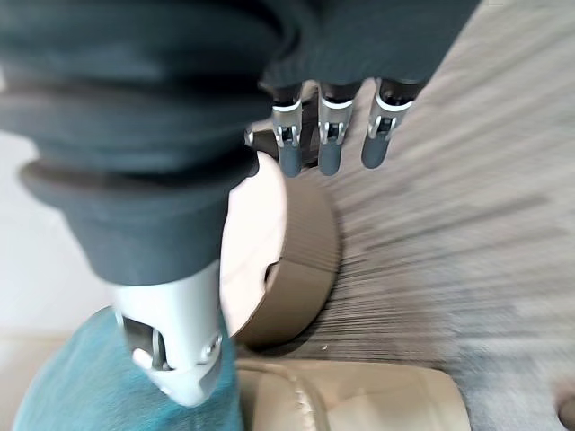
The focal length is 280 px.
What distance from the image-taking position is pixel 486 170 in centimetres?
62.0

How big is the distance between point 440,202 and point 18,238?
3.776ft

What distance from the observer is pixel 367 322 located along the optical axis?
0.714m

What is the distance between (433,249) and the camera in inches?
25.67

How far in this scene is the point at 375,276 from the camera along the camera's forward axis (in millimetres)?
733

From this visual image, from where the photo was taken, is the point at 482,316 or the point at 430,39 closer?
the point at 430,39

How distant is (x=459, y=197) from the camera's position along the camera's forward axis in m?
0.643

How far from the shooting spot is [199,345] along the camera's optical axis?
91 mm

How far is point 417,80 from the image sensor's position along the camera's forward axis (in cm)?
8.4

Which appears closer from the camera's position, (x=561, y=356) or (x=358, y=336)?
(x=561, y=356)

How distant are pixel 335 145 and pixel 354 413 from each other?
28.6 centimetres

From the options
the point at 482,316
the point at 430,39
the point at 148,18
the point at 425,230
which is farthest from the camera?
the point at 425,230

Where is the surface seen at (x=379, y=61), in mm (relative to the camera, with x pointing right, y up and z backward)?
(25, 41, -69)

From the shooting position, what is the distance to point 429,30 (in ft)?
0.198

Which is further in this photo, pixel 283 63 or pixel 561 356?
pixel 561 356

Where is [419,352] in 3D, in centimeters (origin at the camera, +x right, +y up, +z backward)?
(30.8, -26.3, -61.3)

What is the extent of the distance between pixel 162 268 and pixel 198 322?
26 millimetres

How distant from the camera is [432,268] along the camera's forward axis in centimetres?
64.2

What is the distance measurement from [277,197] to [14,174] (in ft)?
2.705

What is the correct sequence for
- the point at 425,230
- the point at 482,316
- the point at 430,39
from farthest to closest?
the point at 425,230 → the point at 482,316 → the point at 430,39

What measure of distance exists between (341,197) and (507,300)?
1.581 ft

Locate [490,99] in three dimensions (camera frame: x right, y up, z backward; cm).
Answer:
(49.4, 30.4, -65.5)

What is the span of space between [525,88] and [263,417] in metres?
0.810
